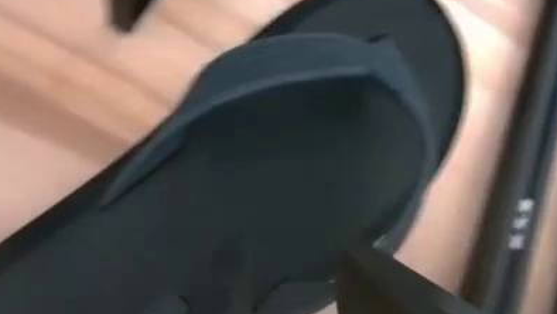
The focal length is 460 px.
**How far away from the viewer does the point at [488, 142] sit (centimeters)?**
27.6 centimeters

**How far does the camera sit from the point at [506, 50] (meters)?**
0.296 meters

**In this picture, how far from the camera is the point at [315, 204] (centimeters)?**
18.0 centimeters

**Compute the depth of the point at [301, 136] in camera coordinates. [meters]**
0.181 meters

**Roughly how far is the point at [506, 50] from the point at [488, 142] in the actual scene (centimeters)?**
6.5 centimeters

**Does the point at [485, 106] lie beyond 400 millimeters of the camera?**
no

